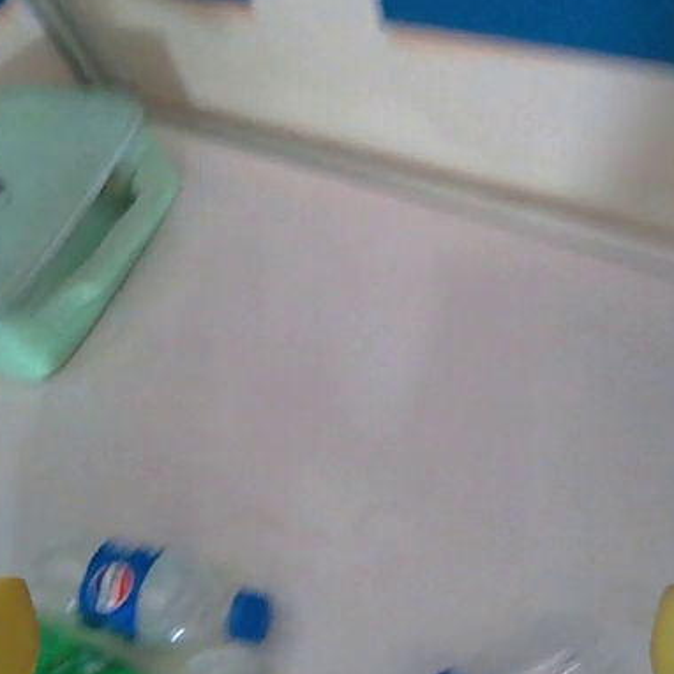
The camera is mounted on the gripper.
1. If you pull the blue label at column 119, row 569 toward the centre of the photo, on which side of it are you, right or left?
Right
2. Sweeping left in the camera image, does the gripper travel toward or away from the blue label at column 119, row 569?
Toward
